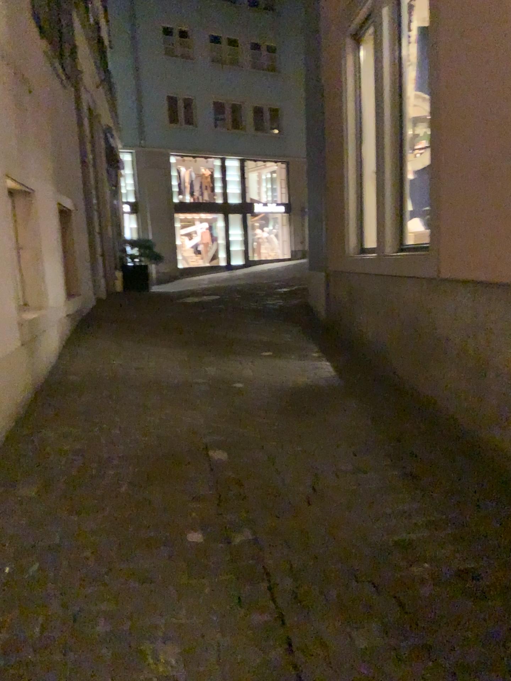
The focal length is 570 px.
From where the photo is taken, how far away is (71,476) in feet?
9.58

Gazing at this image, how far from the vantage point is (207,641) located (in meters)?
1.81

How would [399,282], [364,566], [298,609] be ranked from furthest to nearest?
[399,282] > [364,566] > [298,609]

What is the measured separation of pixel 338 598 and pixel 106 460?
1.58m

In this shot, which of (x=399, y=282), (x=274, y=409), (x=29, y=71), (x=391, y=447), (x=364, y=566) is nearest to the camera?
(x=364, y=566)

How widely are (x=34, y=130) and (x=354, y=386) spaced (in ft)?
10.8

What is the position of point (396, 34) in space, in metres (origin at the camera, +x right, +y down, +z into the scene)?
(1.11, -2.33, 4.41)

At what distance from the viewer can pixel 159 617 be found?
192 cm

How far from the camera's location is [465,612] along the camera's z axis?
1875mm

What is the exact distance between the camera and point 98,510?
8.52ft

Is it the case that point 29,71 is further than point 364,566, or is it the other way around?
point 29,71

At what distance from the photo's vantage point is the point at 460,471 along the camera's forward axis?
2.79 meters

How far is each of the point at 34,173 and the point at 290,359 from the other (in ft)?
8.55

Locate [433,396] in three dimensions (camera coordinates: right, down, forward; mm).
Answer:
(1113, 393, 3512)

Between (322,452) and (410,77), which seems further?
(410,77)

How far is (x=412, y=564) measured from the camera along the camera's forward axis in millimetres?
2131

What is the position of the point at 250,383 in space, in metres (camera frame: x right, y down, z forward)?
(-0.03, 0.38, 4.34)

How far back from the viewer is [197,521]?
2.50 meters

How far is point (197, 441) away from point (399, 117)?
9.52ft

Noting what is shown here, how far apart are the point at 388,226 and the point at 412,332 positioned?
3.46 ft

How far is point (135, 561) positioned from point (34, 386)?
233cm

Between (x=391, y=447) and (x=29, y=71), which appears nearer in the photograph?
(x=391, y=447)

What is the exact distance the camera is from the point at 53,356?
4898mm
